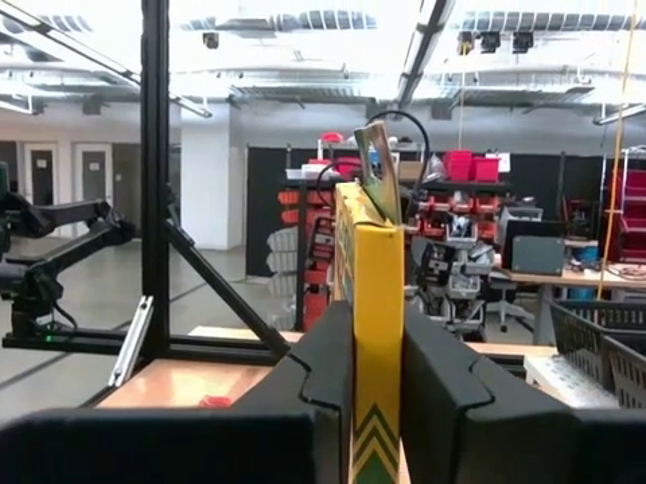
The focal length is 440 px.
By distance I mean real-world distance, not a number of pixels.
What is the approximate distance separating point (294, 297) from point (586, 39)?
359.2 centimetres

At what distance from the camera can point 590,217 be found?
398.3cm

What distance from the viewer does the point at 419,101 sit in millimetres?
4673

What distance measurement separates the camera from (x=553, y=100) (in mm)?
4427

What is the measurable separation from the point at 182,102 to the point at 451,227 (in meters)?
3.92

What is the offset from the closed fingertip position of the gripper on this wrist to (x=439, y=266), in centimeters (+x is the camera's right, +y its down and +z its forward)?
(13.9, 1.3, 44.8)

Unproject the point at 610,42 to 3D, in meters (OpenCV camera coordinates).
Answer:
(2.606, -1.812, 3.881)

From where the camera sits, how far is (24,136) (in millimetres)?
4747

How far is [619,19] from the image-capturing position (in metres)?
3.46

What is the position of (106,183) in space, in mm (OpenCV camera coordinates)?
(-2368, -641, 4753)

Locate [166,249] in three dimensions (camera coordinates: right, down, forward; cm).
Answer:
(-26.0, 1.2, 72.0)

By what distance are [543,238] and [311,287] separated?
1.38m

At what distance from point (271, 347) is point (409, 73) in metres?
4.03

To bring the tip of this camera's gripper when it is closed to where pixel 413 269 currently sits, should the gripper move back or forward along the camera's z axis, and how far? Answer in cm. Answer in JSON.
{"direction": "forward", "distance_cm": 41.4}

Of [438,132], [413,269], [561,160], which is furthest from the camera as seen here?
[438,132]

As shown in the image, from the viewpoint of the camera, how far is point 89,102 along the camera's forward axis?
186.69 inches

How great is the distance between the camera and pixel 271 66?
4.47 metres

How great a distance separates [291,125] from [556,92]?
9.058 feet

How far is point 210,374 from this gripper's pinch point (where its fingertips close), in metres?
0.63

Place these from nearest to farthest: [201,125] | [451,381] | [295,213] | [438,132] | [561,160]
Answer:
[451,381], [295,213], [561,160], [438,132], [201,125]

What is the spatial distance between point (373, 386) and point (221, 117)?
207.47 inches

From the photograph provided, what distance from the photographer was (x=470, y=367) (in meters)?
0.07

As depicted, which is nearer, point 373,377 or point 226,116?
point 373,377

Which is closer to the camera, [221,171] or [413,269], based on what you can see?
[413,269]

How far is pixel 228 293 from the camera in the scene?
71.8cm

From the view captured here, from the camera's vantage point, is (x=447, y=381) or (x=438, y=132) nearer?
(x=447, y=381)

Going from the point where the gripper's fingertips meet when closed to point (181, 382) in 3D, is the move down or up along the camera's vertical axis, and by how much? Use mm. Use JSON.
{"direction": "down", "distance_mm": 192}
